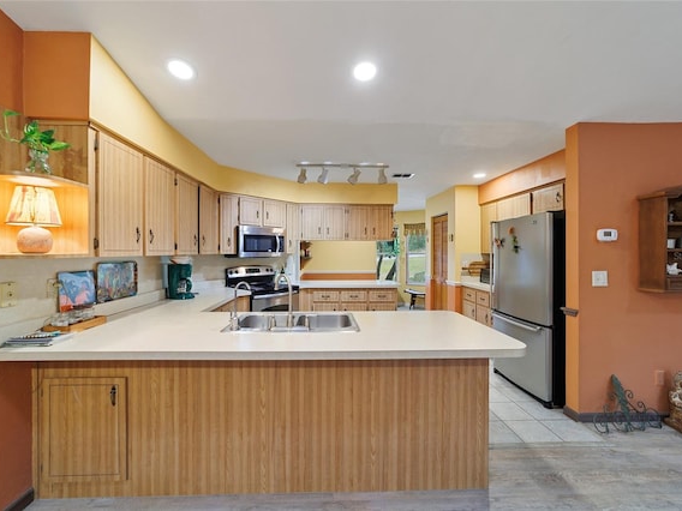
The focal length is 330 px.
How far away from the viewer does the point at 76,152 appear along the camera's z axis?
69.0 inches

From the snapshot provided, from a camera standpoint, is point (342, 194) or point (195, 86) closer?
point (195, 86)

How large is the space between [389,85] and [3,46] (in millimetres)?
2068

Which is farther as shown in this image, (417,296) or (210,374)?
(417,296)

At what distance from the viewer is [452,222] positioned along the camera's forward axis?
542cm

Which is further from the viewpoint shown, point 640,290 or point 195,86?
point 640,290

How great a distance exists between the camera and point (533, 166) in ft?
12.7

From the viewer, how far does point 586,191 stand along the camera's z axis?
2.77 metres

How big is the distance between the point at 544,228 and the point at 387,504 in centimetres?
256

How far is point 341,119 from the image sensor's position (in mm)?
2655

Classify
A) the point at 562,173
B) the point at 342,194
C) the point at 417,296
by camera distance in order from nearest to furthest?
the point at 562,173 < the point at 342,194 < the point at 417,296

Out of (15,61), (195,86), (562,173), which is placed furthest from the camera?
(562,173)

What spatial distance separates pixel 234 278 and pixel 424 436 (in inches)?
131

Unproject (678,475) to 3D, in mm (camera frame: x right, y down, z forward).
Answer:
(2123, 1386, 2139)

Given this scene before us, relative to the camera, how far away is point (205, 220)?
3.67 metres

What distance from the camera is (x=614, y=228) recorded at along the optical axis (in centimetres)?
278

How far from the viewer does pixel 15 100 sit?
166 cm

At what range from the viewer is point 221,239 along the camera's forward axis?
13.0 feet

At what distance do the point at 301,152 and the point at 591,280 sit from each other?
2901 mm

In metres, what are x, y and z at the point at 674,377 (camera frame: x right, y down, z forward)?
(2.65, 0.97, 2.71)

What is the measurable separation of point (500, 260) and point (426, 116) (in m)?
1.89

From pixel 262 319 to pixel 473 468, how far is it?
1662 millimetres

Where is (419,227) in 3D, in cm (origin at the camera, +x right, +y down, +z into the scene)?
(185, -67, 790)
